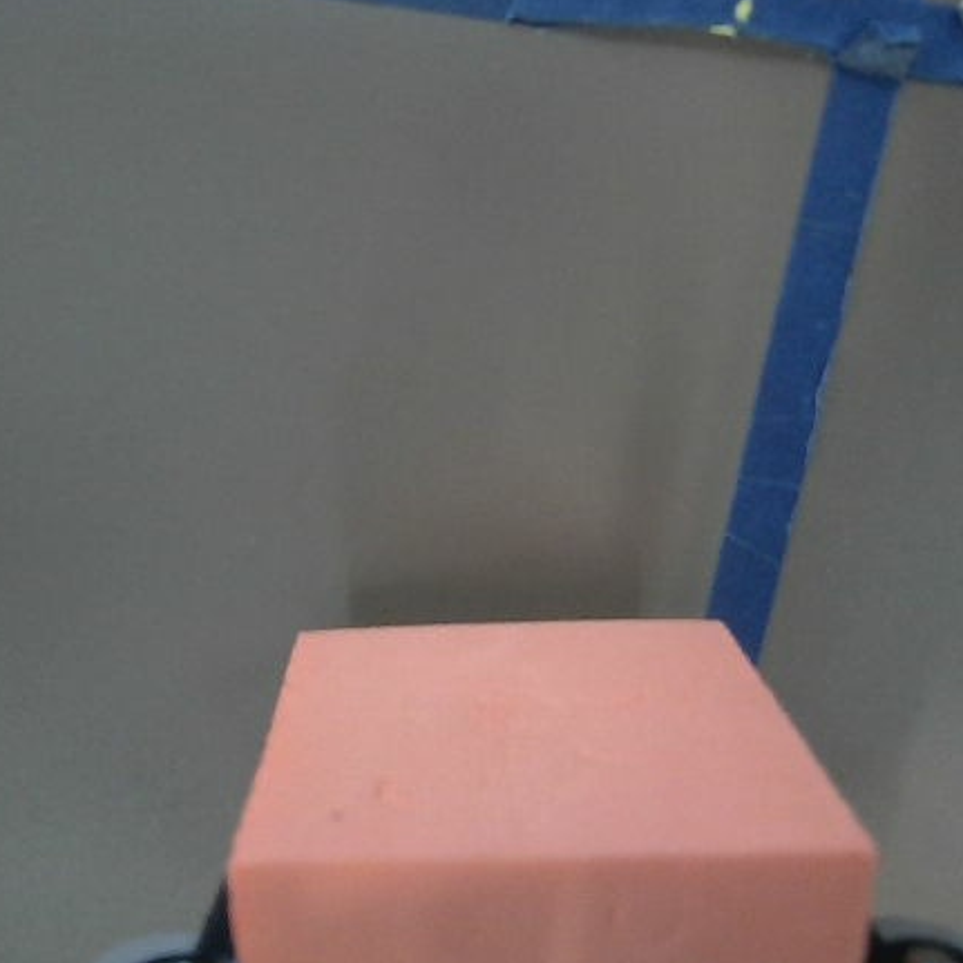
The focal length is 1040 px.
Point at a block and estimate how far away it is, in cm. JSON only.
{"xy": [575, 818], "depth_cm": 10.3}
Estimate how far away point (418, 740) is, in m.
0.12
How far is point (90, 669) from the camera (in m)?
0.17
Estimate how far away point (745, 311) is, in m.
0.15
